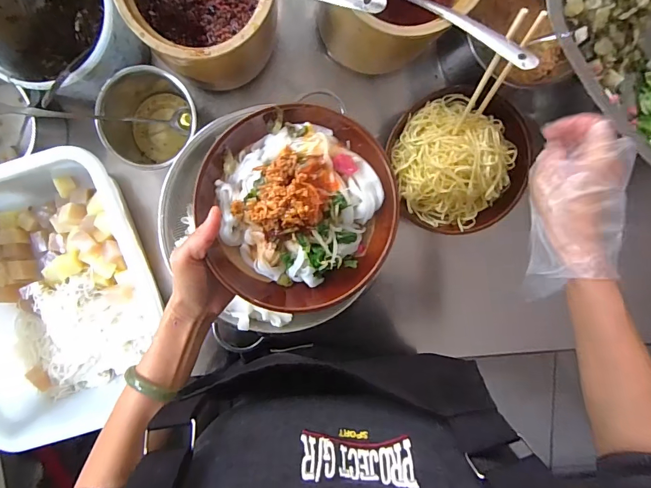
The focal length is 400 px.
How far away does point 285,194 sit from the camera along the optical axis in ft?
1.11

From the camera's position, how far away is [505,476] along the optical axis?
0.752 feet

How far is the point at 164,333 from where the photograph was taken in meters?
0.37

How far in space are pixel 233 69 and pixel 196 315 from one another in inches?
12.64

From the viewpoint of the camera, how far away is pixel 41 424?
1.650 feet

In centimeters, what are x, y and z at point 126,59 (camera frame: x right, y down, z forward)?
(-23.5, -21.7, 44.4)

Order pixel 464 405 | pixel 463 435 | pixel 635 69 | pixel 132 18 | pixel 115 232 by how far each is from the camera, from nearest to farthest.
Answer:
pixel 463 435 < pixel 464 405 < pixel 132 18 < pixel 115 232 < pixel 635 69

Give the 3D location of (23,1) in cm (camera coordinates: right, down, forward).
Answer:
(-36.4, -29.2, 44.2)

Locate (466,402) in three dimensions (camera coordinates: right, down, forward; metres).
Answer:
(0.096, 0.110, 0.287)

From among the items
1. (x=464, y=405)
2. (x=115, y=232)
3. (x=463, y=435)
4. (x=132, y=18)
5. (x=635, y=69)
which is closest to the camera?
(x=463, y=435)

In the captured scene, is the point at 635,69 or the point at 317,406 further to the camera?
the point at 635,69

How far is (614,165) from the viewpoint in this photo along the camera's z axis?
15.06 inches

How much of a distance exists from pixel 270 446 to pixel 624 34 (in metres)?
0.52

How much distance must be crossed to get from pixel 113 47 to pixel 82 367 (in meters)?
0.42

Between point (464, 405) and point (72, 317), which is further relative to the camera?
point (72, 317)

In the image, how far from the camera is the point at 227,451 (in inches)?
9.53

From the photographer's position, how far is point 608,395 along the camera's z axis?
1.269 ft

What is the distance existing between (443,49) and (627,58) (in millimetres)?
201

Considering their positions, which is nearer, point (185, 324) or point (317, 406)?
point (317, 406)

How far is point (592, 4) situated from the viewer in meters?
0.41

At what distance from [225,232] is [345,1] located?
23.3 cm

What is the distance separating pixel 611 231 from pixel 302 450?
338mm

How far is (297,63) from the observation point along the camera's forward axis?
56.6 cm
